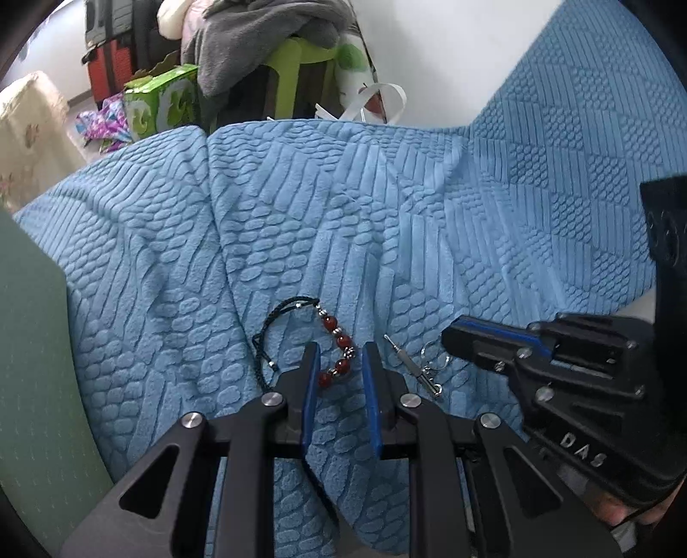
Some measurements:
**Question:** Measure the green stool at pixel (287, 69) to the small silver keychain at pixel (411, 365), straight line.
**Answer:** That's roughly 54.3 centimeters.

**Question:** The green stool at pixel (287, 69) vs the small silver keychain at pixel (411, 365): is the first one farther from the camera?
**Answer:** yes

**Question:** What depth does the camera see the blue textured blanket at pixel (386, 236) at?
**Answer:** I'd estimate 18.3 centimeters.

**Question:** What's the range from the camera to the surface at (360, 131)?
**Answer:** 23.3 centimeters.

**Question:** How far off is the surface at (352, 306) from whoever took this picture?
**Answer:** 14.8 centimeters from the camera.

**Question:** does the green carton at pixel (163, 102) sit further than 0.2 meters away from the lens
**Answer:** yes

